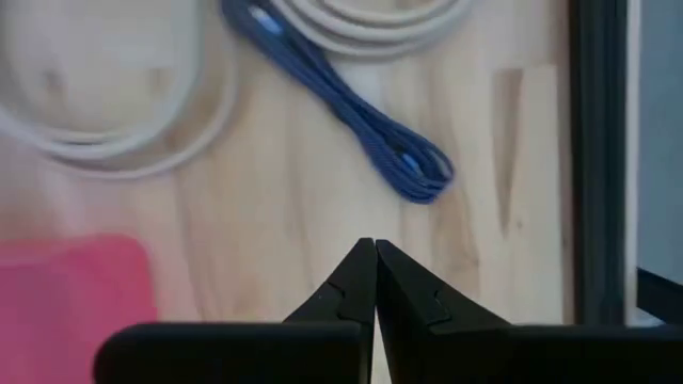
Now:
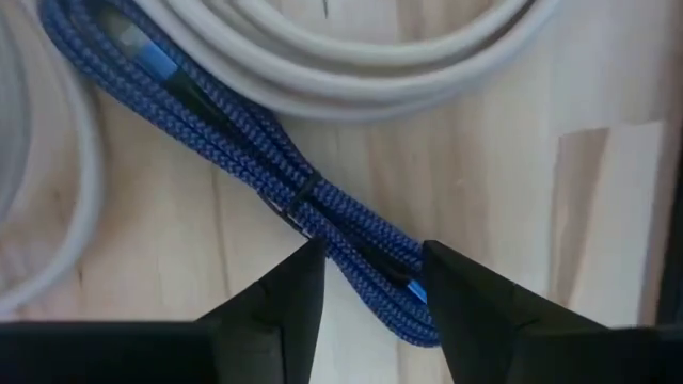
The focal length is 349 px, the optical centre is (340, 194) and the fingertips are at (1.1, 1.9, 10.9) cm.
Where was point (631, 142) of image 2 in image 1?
[537, 79]
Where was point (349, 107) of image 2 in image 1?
[367, 45]
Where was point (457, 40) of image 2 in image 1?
[427, 7]
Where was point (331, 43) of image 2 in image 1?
[355, 10]
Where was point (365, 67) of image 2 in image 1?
[375, 23]
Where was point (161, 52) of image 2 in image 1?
[273, 20]
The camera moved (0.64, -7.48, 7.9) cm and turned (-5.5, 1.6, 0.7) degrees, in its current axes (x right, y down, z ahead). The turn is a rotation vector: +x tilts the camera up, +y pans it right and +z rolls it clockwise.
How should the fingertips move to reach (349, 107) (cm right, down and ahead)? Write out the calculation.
Match in image 1: (367, 45)
Lens distortion: small
With the camera's turn undone = (367, 45) rotated by (5.5, -1.6, -0.7) degrees = (356, 4)
Shift in y = 4 - 107 = -103 px
Pixels from centre = 4 - 194 = -190 px
Depth = (focal length × move down - pixels from centre × move ahead) / shift = (349 × (-7.48) - (-190) × 7.9) / (-103) = (-2610.52 - (-1501)) / (-103) = -1109.52 / (-103) = 10.8 cm
Right of the camera = (x - centre x) × depth / focal length = (349 - 340) × 10.8 / 349 = 0.3 cm
Down from the camera = (y - centre y) × depth / focal length = (107 - 194) × 10.8 / 349 = -2.7 cm
From the fingertips = (right, down, depth) - fingertips = (0.3, -2.7, 10.8) - (1.1, 1.9, 10.9) = (-0.8, -4.6, -0.1) cm
Between the fingers? no
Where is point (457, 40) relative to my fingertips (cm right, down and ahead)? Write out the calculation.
Match in image 1: (427, 7)
Lens distortion: small
With the camera's turn undone = (427, 7) rotated by (5.5, -1.6, -0.7) degrees = (419, -38)
Shift in y = -38 - 40 = -78 px
Pixels from centre = -38 - 194 = -232 px
Depth = (focal length × move down - pixels from centre × move ahead) / shift = (349 × (-7.48) - (-232) × 7.9) / (-78) = (-2610.52 - (-1832.8)) / (-78) = -777.72 / (-78) = 10.0 cm
Right of the camera = (x - centre x) × depth / focal length = (457 - 340) × 10.0 / 349 = 3.4 cm
Down from the camera = (y - centre y) × depth / focal length = (40 - 194) × 10.0 / 349 = -4.4 cm
From the fingertips = (right, down, depth) - fingertips = (3.4, -4.4, 10.0) - (1.1, 1.9, 10.9) = (2.3, -6.3, -0.9) cm
Between the fingers? no
